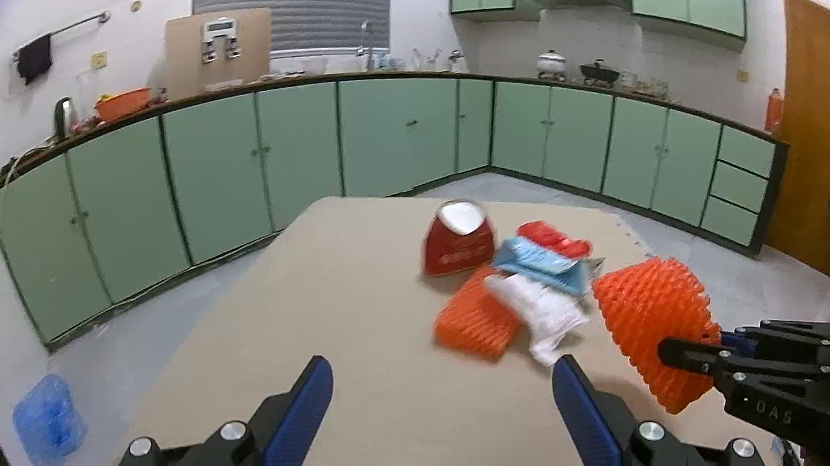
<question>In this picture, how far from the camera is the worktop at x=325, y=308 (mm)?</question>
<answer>354</answer>
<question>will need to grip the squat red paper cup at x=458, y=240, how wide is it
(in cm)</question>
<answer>8.0</answer>
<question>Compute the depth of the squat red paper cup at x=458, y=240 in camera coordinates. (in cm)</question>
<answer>38.2</answer>
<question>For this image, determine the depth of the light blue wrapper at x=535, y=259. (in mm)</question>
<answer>375</answer>
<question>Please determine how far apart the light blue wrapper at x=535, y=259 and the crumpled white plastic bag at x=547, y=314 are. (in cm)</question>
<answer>9.1</answer>
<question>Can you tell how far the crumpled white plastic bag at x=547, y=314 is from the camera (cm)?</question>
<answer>30.0</answer>
